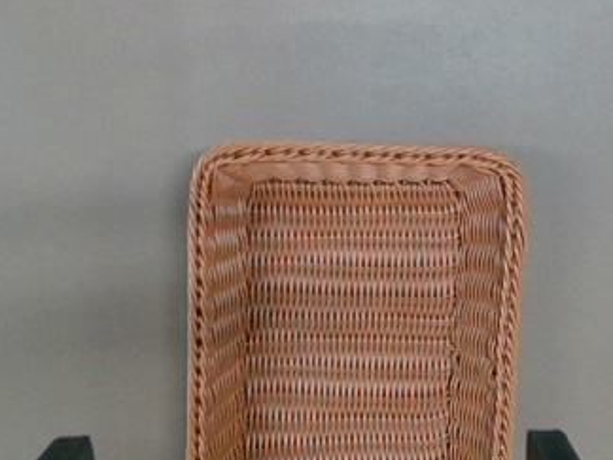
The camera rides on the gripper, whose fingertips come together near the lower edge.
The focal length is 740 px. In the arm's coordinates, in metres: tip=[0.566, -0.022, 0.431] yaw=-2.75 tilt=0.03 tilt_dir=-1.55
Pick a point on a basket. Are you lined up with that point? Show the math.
Basket: at (352, 269)
Where the gripper would land: (336, 206)
Gap right in the picture ≈ 0.012 m
Gap up in the picture ≈ -0.050 m
Picture right, in the arm's axes = (cos(yaw), sin(yaw)) = (cos(-2.75), sin(-2.75)) = (-0.924, -0.382)
Picture up, in the arm's axes = (-sin(yaw), cos(yaw)) = (0.382, -0.924)
Move = gap right × picture right + gap up × picture up = 0.012 × (-0.924, -0.382) + (-0.050) × (0.382, -0.924) = (-0.030, 0.042) m
Goal = tip + move = (0.566, -0.022) + (-0.030, 0.042) = (0.536, 0.020) m
Length of the move = √((-0.030)² + 0.042²) = 0.052 m
Lined up (within 0.02 m)? 0.052 ≥ 0.02, so no
